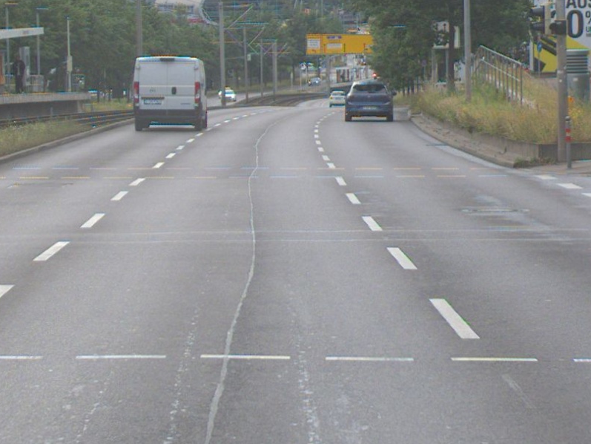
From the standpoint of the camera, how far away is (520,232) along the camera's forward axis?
26656 mm

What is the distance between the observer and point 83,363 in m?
14.1

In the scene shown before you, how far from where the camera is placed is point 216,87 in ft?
247

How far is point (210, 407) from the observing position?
12.1 m

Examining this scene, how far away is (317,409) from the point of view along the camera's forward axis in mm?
12135

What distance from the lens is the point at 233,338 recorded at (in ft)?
50.0

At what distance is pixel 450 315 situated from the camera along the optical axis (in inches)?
674

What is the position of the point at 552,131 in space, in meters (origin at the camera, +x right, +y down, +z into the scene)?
(4.86, -1.70, 48.13)

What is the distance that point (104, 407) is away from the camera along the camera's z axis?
12.3m

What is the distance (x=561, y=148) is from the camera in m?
47.1
